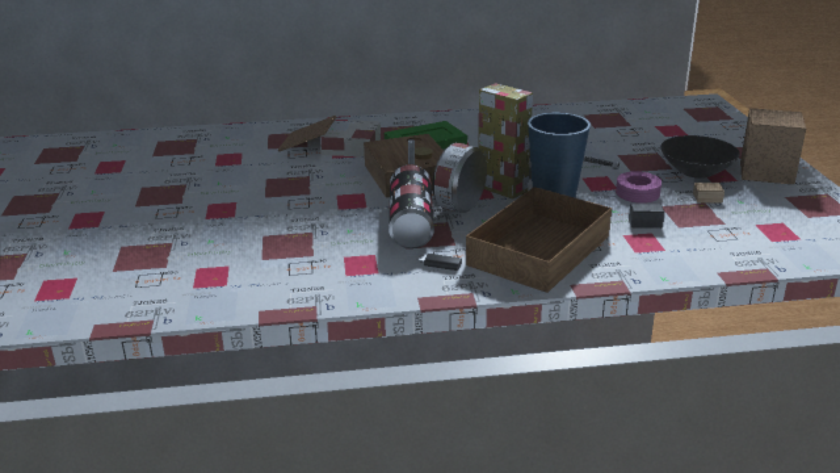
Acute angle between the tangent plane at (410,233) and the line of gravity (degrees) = 0
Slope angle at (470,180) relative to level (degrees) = 90
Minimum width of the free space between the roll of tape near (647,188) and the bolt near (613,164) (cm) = 4.5
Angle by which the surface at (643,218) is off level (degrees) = 88
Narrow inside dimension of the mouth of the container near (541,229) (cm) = 10.3
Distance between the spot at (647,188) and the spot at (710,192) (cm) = 8.0
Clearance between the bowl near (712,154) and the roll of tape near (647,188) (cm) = 3.8
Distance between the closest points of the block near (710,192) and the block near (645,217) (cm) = 7.6
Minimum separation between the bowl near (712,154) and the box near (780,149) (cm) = 0.7
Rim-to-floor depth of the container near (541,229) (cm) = 3.7
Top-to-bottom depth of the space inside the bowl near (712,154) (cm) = 2.9
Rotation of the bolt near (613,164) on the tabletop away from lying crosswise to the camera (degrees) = 32
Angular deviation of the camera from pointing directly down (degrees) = 62
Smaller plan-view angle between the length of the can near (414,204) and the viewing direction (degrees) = 1
